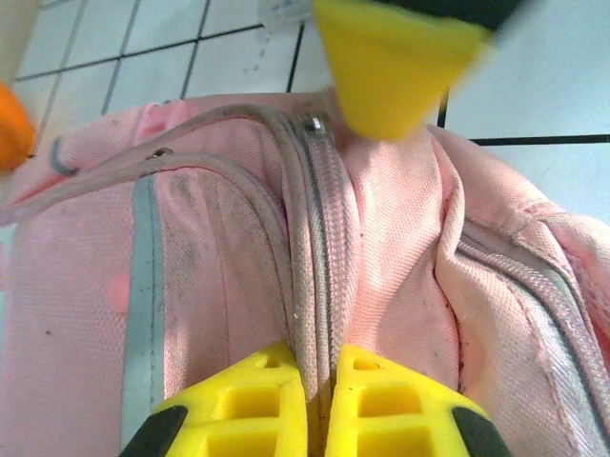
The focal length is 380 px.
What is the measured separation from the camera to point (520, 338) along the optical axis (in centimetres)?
9.9

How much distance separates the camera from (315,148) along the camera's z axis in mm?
105

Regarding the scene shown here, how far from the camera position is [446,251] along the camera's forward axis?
4.50 inches

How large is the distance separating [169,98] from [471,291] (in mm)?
282

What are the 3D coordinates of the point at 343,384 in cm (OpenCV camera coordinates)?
(0.8, 2.9, 7.2)

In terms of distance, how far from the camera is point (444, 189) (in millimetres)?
121

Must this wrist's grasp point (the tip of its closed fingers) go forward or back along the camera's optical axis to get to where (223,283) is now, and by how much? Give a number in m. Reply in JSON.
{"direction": "forward", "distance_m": 0.021}

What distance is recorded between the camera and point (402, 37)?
0.069m

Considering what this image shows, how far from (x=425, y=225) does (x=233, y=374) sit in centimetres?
7.2

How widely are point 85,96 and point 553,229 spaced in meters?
0.407

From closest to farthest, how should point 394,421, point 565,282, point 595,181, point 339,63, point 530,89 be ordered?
point 394,421, point 339,63, point 565,282, point 595,181, point 530,89

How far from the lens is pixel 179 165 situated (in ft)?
0.421

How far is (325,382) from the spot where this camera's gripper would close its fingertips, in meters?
0.019

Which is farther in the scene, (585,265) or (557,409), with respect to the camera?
(585,265)

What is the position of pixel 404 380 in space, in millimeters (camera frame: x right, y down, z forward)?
(20, 29, 73)

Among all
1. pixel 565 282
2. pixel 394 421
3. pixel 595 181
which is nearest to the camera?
pixel 394 421

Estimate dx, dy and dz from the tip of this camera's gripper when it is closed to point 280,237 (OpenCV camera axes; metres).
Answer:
(-0.008, -0.032, 0.009)

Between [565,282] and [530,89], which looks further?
[530,89]

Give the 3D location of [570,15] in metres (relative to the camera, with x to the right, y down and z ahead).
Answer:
(0.129, -0.104, 0.181)

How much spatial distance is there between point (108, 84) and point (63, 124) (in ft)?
0.222

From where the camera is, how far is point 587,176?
6.35 inches

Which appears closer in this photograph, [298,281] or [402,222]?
[298,281]

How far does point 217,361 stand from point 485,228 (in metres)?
0.094

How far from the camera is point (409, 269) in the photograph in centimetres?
11.4

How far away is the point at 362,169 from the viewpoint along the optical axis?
0.108 metres

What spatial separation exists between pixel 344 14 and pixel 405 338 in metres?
0.089

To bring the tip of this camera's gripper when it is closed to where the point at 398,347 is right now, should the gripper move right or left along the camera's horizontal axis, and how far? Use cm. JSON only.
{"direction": "right", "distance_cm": 2.8}
